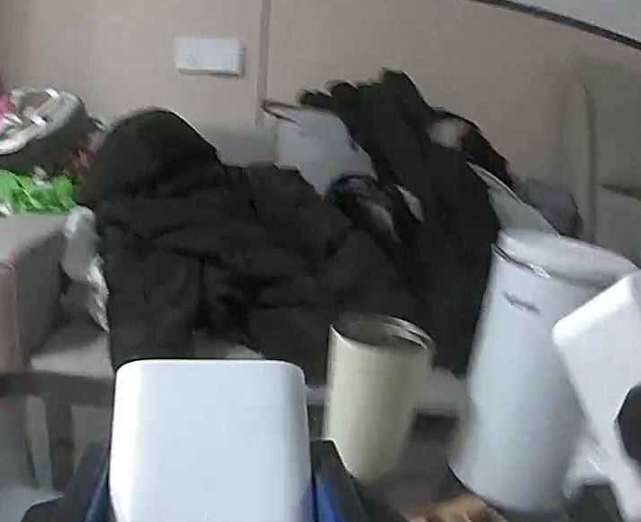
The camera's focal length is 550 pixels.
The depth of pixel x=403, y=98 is 119.2 cm.
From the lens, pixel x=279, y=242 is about 105.0 cm away.
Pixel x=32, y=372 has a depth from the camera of 57.6 cm.
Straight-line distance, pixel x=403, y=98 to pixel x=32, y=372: 95.2 cm.
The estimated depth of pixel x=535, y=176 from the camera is 154.5 cm.
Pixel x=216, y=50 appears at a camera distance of 143.0 cm.
